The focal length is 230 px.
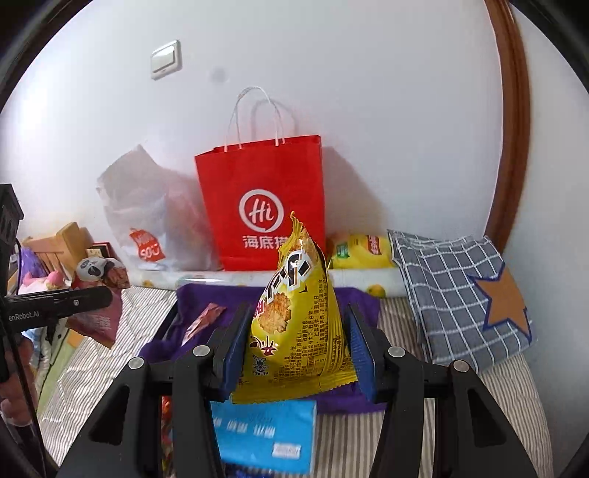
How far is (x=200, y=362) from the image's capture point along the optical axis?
67 mm

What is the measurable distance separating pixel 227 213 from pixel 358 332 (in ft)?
1.231

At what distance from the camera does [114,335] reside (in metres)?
0.145

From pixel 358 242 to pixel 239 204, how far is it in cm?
26.0

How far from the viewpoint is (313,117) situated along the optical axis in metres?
0.390

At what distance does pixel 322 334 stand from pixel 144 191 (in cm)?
44.3

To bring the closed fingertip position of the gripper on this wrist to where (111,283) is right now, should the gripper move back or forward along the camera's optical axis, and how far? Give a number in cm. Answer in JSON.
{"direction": "forward", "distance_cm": 2.9}

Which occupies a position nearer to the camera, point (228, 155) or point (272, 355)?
point (272, 355)

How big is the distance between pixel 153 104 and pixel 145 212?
10.87 inches

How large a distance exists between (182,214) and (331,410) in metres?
0.449

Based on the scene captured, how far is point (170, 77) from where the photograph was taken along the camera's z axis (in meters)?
0.337

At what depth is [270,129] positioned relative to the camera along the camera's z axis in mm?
410

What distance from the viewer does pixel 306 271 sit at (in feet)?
0.301

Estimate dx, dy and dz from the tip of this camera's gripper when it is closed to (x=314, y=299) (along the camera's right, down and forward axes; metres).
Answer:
(0.005, -0.016, -0.038)

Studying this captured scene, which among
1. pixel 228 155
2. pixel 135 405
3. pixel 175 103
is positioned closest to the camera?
pixel 135 405

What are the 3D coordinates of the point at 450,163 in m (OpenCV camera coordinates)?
(0.337, -0.194, 0.397)

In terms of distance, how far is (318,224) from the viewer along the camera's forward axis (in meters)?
0.396

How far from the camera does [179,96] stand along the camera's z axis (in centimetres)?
36.6

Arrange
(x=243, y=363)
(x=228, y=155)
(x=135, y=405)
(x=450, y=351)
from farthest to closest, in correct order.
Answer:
(x=228, y=155) → (x=450, y=351) → (x=243, y=363) → (x=135, y=405)

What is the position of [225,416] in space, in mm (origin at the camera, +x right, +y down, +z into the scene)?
(-78, 173, 182)

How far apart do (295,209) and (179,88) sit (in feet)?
1.289

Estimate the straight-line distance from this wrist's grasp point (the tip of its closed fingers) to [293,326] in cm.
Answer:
4.1

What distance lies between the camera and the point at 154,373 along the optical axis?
62mm

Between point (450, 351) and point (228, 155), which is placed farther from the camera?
point (228, 155)

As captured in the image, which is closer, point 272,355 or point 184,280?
point 272,355

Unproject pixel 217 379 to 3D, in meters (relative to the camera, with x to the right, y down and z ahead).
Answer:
(-0.028, 0.043, 0.064)

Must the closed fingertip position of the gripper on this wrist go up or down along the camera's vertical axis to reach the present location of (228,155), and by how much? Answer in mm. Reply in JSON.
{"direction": "up", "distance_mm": 198}
